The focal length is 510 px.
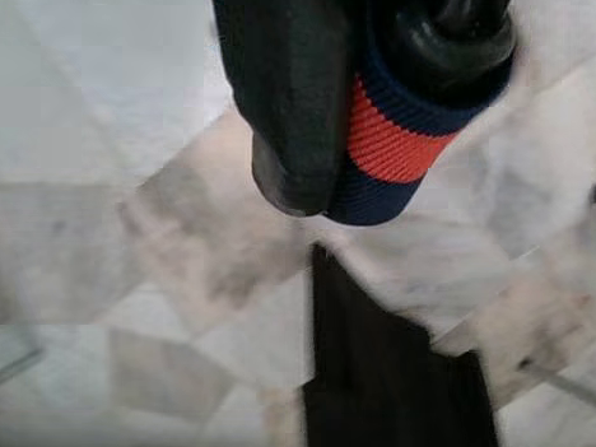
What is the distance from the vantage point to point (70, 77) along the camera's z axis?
794 mm

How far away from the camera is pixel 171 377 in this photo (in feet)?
3.572

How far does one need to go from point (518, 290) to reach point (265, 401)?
595 mm

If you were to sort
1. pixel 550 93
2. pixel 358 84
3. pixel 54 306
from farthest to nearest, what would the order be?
pixel 54 306 > pixel 550 93 > pixel 358 84

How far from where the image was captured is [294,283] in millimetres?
943

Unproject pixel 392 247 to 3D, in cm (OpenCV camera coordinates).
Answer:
(16.8, 4.2, 89.4)

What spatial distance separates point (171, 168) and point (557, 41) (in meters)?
0.615

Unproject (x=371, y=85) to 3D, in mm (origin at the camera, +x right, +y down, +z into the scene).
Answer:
(9, -17, 61)

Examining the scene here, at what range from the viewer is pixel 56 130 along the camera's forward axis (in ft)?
2.734

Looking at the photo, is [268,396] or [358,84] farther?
[268,396]

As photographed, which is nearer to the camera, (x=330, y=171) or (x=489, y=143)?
(x=330, y=171)

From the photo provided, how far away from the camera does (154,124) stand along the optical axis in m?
0.799

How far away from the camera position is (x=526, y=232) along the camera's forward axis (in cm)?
88.1

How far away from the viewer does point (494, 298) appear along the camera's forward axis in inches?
37.57

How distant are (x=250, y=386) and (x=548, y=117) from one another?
789mm

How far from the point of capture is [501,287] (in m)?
0.939

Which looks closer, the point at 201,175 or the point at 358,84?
the point at 358,84

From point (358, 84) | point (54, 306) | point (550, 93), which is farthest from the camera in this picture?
point (54, 306)

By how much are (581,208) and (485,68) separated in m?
0.930

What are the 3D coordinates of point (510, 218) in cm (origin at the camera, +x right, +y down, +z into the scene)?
(36.9, -1.0, 86.9)

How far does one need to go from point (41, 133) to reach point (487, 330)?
0.880 m

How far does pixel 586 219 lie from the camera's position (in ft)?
2.859

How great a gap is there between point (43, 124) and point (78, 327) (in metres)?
0.404
